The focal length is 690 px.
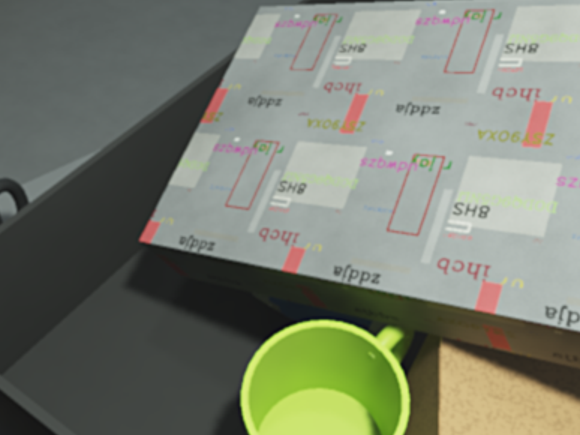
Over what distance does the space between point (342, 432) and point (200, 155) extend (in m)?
0.192

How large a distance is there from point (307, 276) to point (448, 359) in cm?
8.4

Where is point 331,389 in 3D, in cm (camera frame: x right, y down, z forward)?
(2.6, 10.6, 42.9)

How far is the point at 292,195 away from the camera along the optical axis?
39.3 centimetres

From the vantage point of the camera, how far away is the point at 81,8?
1.988m

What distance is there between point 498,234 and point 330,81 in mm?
155

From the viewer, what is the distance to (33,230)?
431 mm

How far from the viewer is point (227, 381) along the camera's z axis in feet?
1.577

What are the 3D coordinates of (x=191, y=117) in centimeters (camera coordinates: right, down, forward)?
(-7.5, -7.6, 52.4)

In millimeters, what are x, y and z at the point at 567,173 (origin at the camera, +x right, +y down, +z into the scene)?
(133, -21, 330)

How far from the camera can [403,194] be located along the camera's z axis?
0.362 m

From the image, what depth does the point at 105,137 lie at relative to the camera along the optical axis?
163.2cm

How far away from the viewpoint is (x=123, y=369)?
1.582 ft

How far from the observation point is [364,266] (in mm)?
350

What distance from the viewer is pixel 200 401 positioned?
0.470 meters
